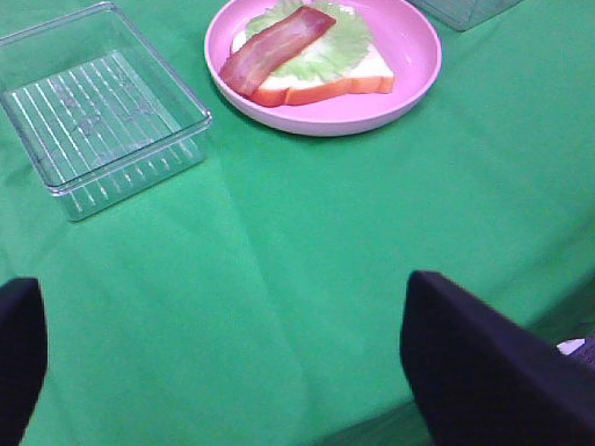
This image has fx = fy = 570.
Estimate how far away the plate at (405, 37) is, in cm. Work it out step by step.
Physical size ≈ 20.8 cm
Edge pixels: (205, 55), (441, 55)
Size in the image = 441 - 205 = 236 px
Distance = focal length × physical size / size in the image = 570 × 20.8 / 236 = 50.2 cm
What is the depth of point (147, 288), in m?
0.399
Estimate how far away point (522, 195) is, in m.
0.441
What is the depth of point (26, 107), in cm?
52.0
